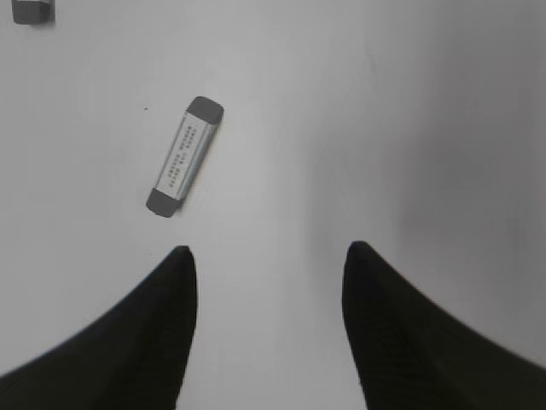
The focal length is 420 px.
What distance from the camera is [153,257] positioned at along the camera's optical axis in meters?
0.236

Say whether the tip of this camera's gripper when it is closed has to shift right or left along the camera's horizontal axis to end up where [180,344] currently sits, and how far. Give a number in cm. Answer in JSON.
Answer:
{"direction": "left", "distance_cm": 2.2}

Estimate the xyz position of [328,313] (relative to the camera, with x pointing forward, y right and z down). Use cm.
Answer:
(23.1, 2.9, 6.8)

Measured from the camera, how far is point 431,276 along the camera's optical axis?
0.718 ft

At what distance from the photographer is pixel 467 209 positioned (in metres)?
0.209

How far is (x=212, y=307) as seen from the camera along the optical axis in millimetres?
239

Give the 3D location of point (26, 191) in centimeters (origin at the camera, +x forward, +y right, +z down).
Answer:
(23.7, -13.9, 0.1)

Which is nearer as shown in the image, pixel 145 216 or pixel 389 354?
pixel 389 354

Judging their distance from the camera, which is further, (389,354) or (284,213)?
(284,213)

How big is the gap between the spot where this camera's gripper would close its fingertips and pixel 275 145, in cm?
10.5

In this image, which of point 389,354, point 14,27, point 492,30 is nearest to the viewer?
point 389,354

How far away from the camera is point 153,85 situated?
8.49 inches

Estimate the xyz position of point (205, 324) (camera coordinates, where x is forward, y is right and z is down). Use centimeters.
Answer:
(24.2, -4.0, 7.7)

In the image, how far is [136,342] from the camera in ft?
0.242

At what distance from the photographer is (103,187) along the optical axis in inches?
9.08

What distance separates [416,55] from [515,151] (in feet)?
0.216

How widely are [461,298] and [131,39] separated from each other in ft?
0.705

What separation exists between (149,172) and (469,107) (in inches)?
6.47

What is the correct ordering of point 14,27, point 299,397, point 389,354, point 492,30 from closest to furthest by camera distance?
point 389,354
point 492,30
point 14,27
point 299,397

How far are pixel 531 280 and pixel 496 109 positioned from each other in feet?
0.290

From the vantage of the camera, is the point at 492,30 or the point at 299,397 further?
the point at 299,397

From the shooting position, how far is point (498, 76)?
0.195 m

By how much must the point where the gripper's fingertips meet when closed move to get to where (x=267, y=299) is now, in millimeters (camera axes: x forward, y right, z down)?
(112, -3, 36)

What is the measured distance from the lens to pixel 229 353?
24.4 centimetres

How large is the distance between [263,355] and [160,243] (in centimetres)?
8.7

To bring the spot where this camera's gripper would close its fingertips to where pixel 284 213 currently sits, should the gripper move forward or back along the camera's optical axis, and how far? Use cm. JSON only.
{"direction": "forward", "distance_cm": 10.0}

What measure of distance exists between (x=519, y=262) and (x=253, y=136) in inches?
5.82
